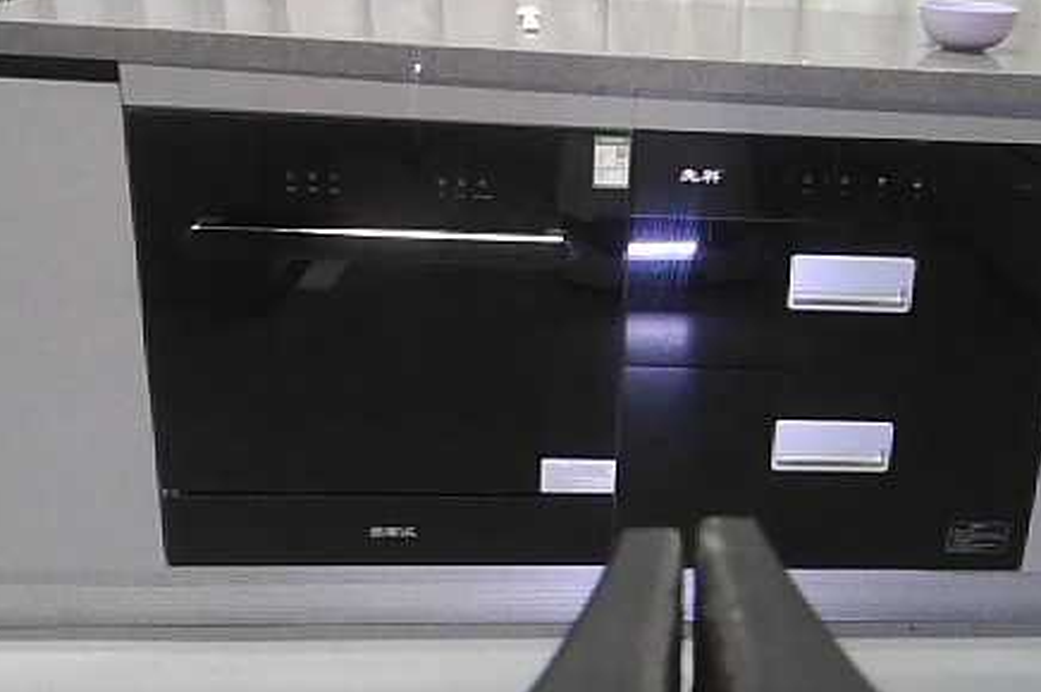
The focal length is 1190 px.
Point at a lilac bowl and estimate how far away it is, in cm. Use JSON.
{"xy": [970, 22], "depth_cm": 154.6}
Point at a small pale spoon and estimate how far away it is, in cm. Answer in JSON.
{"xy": [528, 15], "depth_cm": 161.3}
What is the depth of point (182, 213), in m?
1.412
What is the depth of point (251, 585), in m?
1.613
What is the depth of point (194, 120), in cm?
137.7
